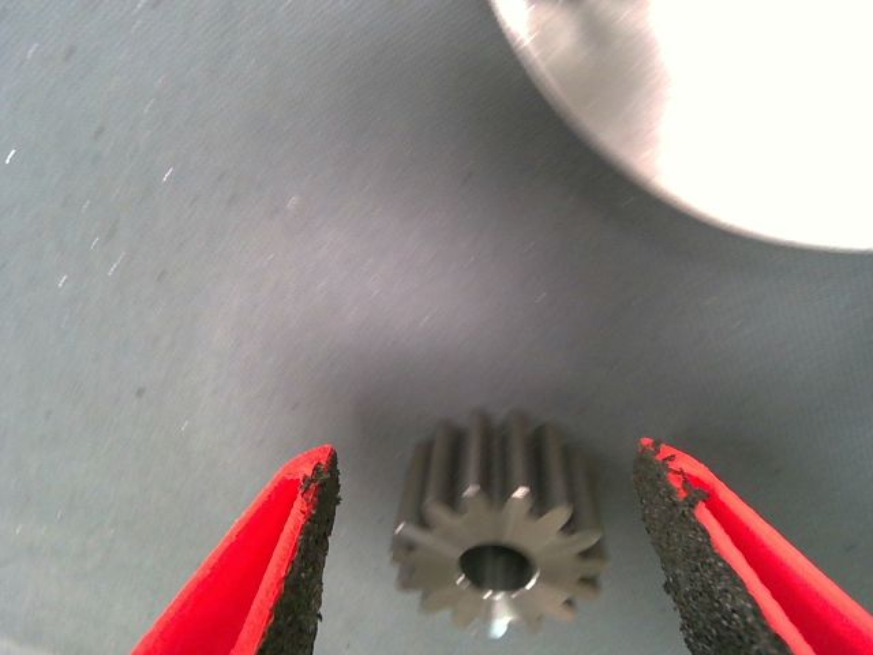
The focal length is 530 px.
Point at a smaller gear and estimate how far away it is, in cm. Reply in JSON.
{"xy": [499, 539], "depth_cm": 9.6}
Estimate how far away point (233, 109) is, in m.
0.09
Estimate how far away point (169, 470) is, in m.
0.13
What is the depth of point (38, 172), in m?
0.10
